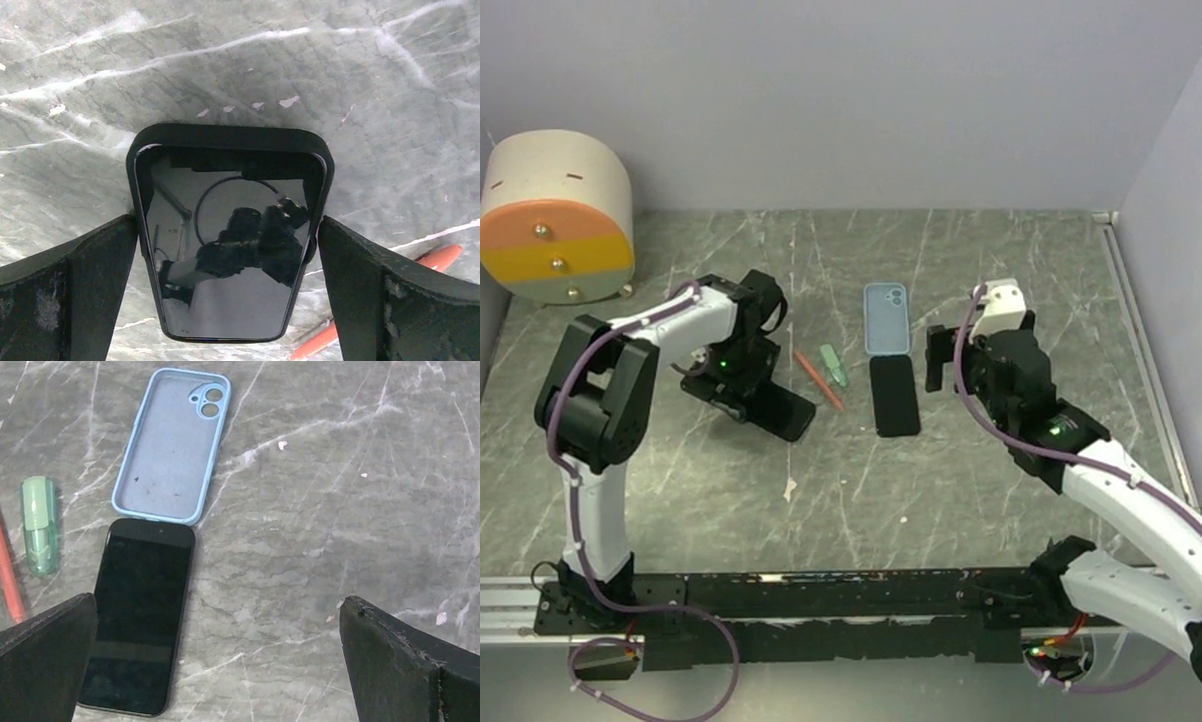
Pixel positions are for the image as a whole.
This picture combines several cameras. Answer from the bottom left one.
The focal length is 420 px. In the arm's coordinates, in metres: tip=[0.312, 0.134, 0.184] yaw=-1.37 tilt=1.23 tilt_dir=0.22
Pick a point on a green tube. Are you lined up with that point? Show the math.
Green tube: at (40, 523)
Going straight down, the gripper lands at: (235, 659)
Gap right in the picture ≈ -0.158 m
Gap up in the picture ≈ 0.103 m
Picture right, in the arm's axes = (cos(yaw), sin(yaw)) = (cos(-1.37), sin(-1.37)) = (0.199, -0.980)
Picture up, in the arm's axes = (-sin(yaw), cos(yaw)) = (0.980, 0.199)
Move = gap right · picture right + gap up · picture up = -0.158 · (0.199, -0.980) + 0.103 · (0.980, 0.199) = (0.069, 0.175) m
Goal = tip + move = (0.312, 0.134) + (0.069, 0.175) = (0.381, 0.309) m
Length of the move = √(0.069² + 0.175²) = 0.188 m
Lined up (within 0.02 m)? 0.188 ≥ 0.02, so no
